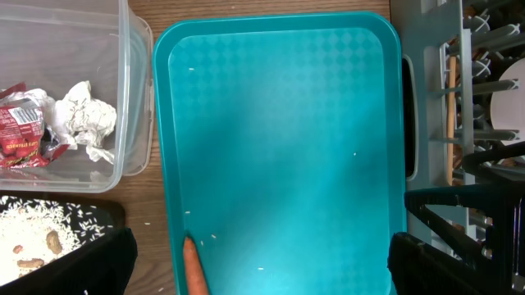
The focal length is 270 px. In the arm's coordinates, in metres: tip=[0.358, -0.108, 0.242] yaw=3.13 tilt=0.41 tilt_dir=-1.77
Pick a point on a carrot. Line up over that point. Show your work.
Carrot: pixel (189, 253)
Going straight down, the gripper lands at: (247, 163)
Gap right in the image ≈ -0.072 m
Gap up in the image ≈ -0.111 m
Image right, in the arm's axes = (cos(yaw), sin(yaw)) = (cos(3.13), sin(3.13)) = (-1.000, 0.012)
Image up, in the arm's axes = (-sin(yaw), cos(yaw)) = (-0.012, -1.000)
Move = gap right × image right + gap up × image up = -0.072 × (-1.000, 0.012) + (-0.111) × (-0.012, -1.000) = (0.073, 0.110) m
New position = tip + move = (0.358, -0.108) + (0.073, 0.110) = (0.431, 0.002) m
Length of the move = √(0.073² + 0.110²) = 0.132 m
Lined up before moving (within 0.02 m)? 0.132 ≥ 0.02, so no
